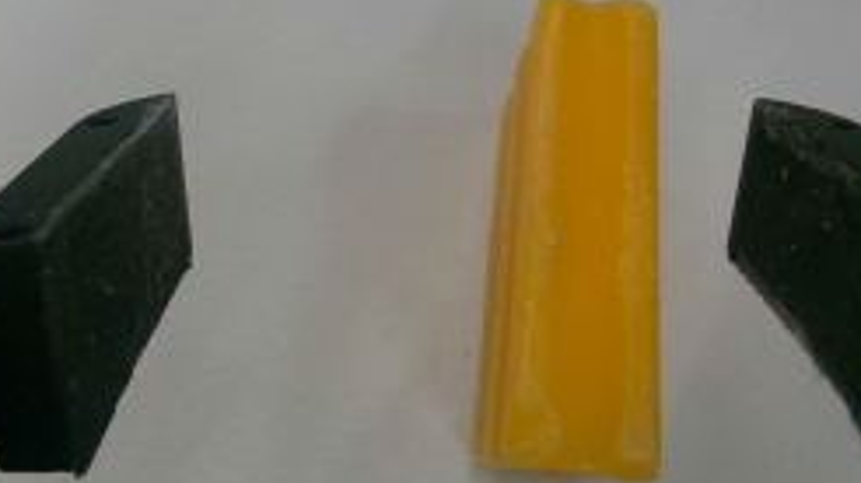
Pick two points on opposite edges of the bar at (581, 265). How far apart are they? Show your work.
True span ≈ 10.9 cm
Endpoints: (565, 472), (602, 1)
Span in the image = √((602 - 565)² + (472 - 1)²) = 472 px
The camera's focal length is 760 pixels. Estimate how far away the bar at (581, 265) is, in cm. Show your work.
Depth = focal length × true span / span in the image = 760 × 10.9 / 472 = 17.6 cm
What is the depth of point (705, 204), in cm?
23.3
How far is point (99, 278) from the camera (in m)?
0.081
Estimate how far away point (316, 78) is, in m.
0.248
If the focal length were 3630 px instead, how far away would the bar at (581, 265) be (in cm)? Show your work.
Depth = focal length × true span / span in the image = 3630 × 10.9 / 472 = 83.8 cm
